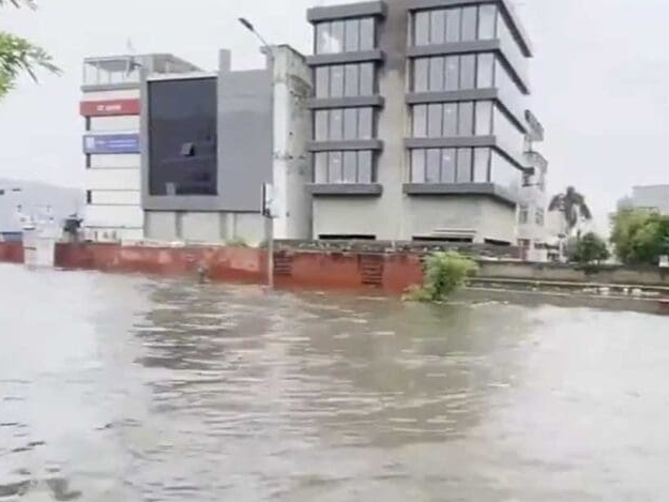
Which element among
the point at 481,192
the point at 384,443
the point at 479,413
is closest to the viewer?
the point at 384,443

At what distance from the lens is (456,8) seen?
47932 mm

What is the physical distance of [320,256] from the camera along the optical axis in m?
33.7

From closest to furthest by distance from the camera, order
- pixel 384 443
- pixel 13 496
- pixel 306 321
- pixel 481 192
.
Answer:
pixel 13 496 → pixel 384 443 → pixel 306 321 → pixel 481 192

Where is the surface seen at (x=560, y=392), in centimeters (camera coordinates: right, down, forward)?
(287, 180, 1015)

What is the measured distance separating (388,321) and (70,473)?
43.9 feet

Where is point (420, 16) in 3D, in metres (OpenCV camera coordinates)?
(5.29, -14.50, 49.13)

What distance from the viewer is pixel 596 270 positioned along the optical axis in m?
29.3

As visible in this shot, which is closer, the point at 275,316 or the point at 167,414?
the point at 167,414

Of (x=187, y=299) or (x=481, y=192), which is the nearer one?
(x=187, y=299)

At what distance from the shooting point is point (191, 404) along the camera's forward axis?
28.5 ft

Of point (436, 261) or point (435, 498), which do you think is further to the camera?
point (436, 261)

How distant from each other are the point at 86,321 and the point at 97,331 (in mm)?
1938

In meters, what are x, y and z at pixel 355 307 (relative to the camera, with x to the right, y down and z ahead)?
(0.62, 1.65, 23.00)

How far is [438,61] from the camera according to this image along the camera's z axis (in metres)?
48.3

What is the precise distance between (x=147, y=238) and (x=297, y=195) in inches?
503

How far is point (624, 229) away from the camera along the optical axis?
5962 cm

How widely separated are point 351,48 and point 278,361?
135 ft

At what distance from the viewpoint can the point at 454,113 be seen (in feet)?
157

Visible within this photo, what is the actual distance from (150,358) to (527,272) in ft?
68.1

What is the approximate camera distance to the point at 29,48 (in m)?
3.68

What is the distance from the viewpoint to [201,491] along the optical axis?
558cm

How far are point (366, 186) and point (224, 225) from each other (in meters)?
12.4
